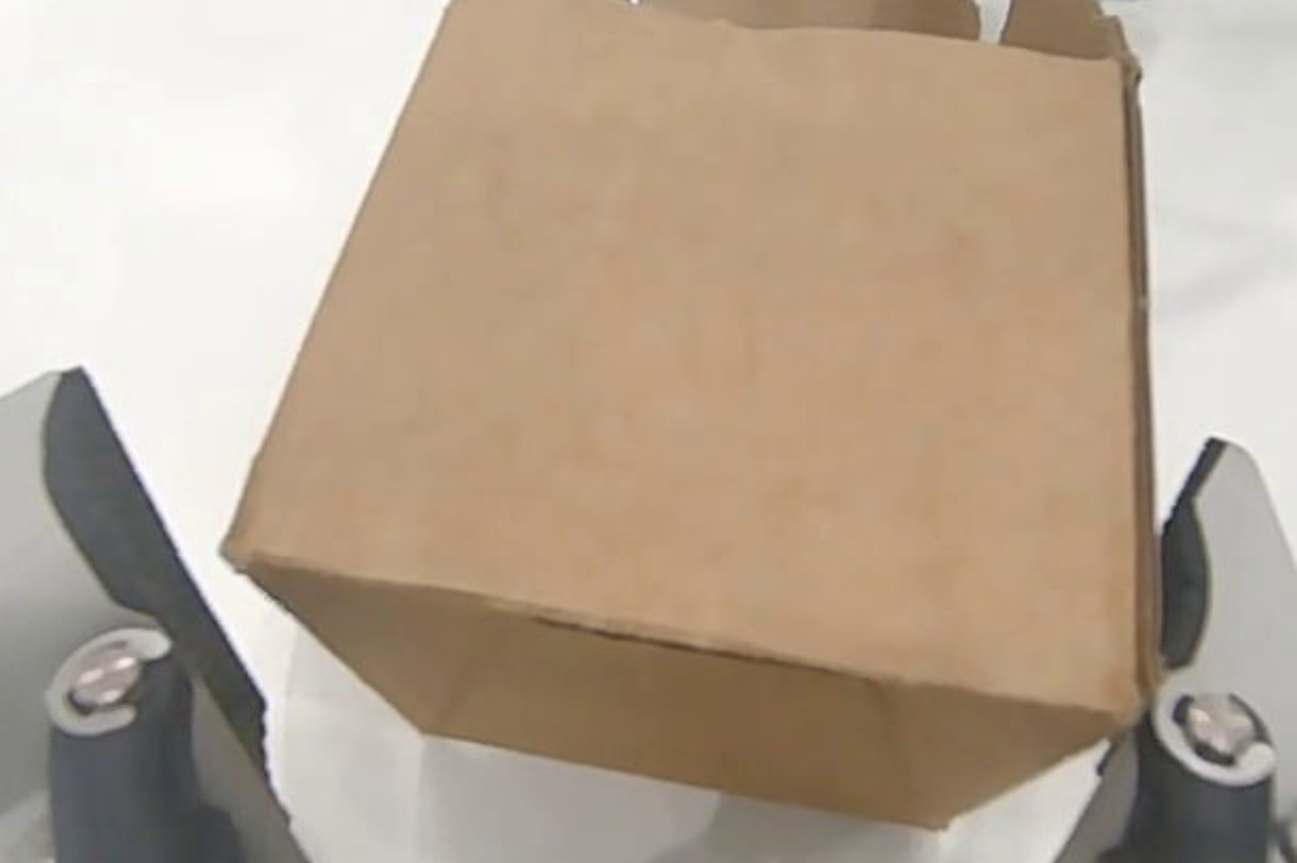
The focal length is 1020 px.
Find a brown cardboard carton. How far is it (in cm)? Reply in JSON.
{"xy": [714, 421], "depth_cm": 9.7}
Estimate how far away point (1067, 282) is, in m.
0.105
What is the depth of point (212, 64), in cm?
23.5
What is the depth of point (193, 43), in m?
0.238
